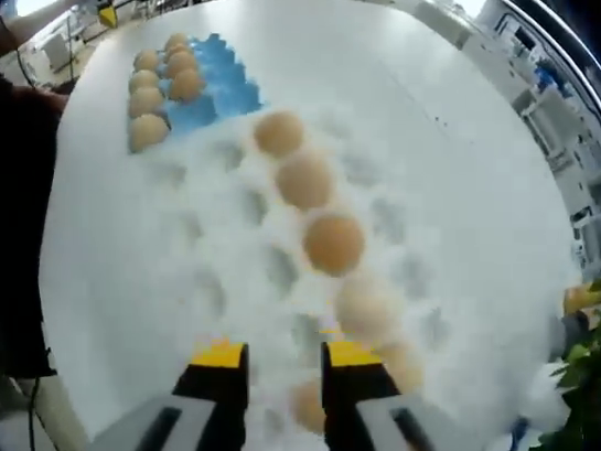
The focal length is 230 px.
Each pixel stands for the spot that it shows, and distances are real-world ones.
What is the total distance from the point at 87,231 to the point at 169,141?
4.95 inches

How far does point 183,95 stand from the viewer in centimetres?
18.4

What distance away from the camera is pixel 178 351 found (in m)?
0.14

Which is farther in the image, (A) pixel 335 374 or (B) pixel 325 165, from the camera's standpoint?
(B) pixel 325 165

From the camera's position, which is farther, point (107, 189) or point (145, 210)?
point (107, 189)

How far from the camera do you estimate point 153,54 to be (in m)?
0.20

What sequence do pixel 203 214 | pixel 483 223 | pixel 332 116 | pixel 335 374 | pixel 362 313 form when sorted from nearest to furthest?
1. pixel 335 374
2. pixel 362 313
3. pixel 203 214
4. pixel 332 116
5. pixel 483 223

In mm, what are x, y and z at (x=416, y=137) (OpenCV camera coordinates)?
(150, -114, 258)

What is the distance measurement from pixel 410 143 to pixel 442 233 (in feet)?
0.38

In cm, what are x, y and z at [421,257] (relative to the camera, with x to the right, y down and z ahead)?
(10.7, 2.7, 18.2)

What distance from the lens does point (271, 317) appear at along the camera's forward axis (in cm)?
14.0

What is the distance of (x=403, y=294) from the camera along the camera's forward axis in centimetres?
16.1

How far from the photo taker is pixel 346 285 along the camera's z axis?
0.15 meters

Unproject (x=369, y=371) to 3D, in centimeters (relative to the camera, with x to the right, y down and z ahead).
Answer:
(2.8, 5.5, 7.4)

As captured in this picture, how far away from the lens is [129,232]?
16.4cm

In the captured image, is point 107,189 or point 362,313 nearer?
point 362,313

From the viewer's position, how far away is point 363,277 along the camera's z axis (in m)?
0.15

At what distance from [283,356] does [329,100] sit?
27.0 centimetres

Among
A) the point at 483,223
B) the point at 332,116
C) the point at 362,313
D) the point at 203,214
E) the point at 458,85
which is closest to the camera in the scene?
the point at 362,313

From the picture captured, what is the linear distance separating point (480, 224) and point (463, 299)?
4.07 inches

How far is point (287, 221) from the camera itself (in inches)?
6.39

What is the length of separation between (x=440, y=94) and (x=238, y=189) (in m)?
0.41

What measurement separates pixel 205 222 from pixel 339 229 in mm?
92
